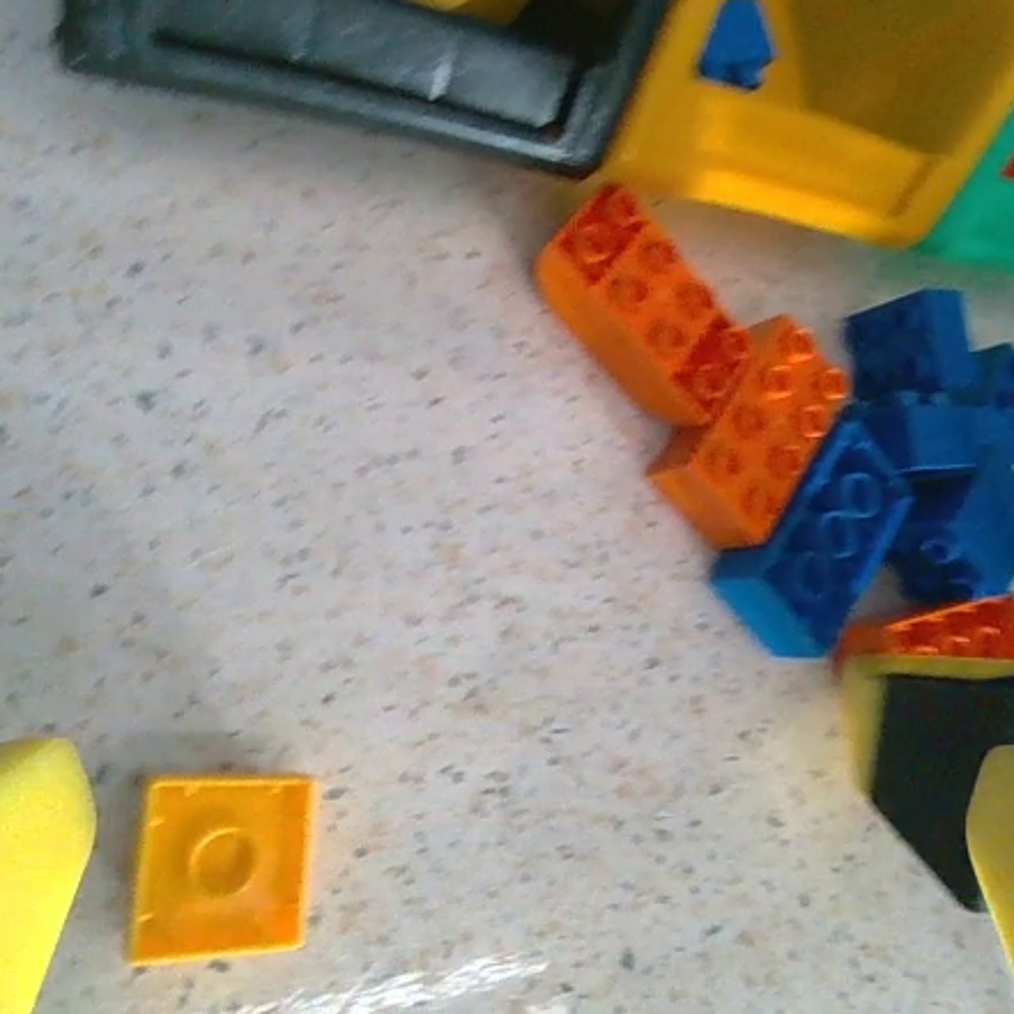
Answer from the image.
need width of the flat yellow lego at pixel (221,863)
About 3.2 centimetres across.
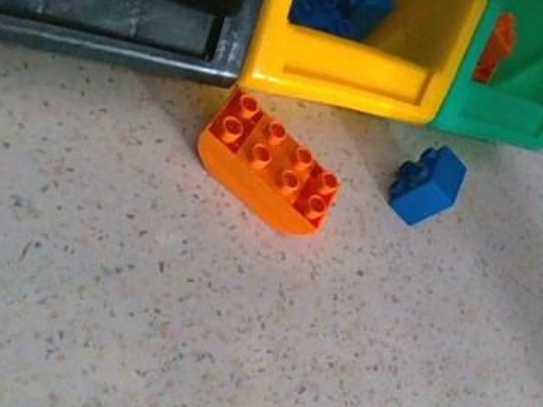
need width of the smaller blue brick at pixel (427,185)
About 3.1 centimetres across.
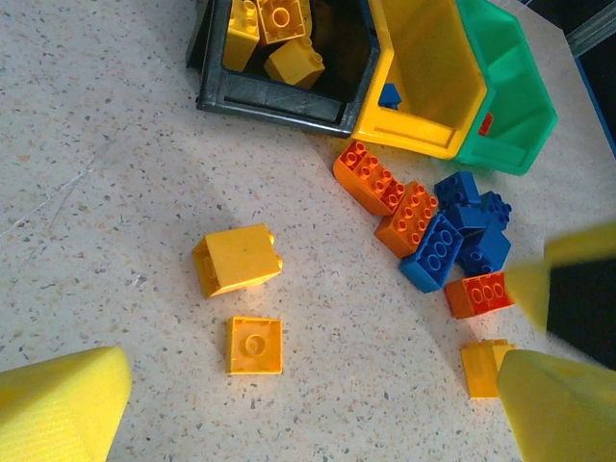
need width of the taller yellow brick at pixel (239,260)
About 3.3 centimetres across.
